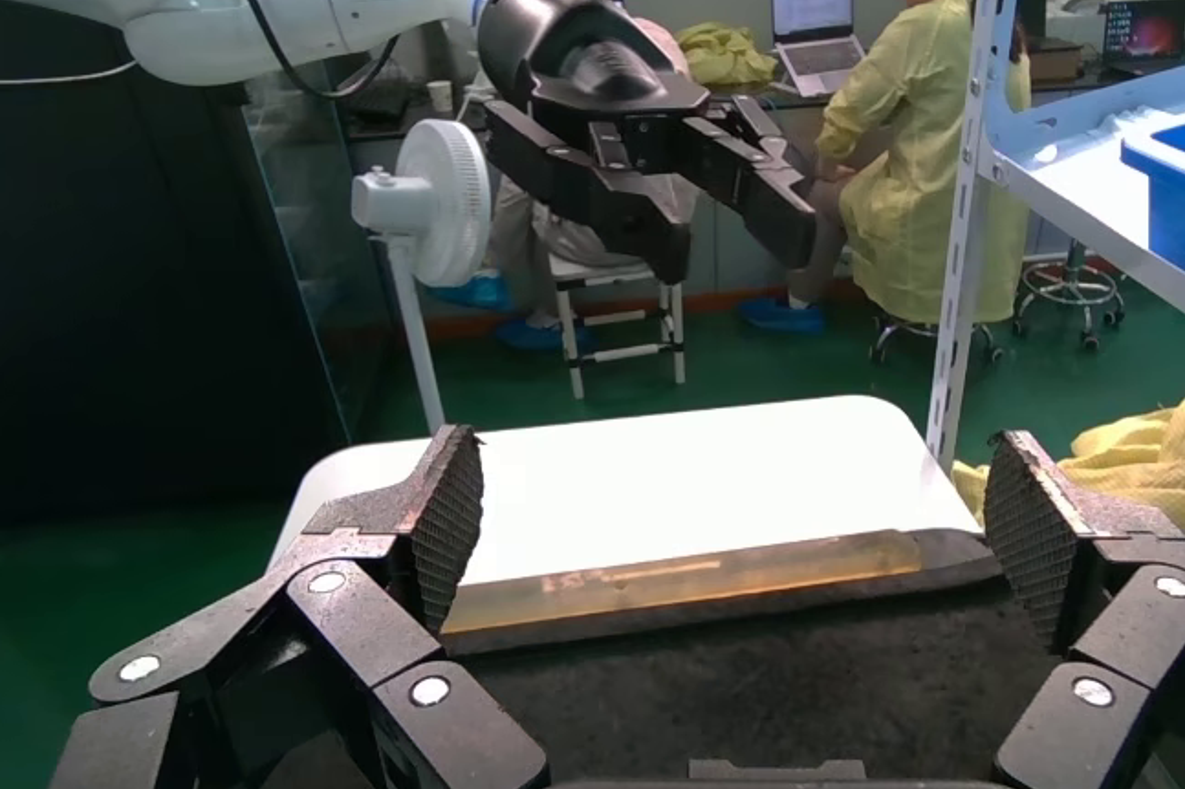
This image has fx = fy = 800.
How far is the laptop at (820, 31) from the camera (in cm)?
259.7
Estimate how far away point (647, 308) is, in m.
2.534
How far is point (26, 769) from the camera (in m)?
1.426
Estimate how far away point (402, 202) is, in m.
1.593
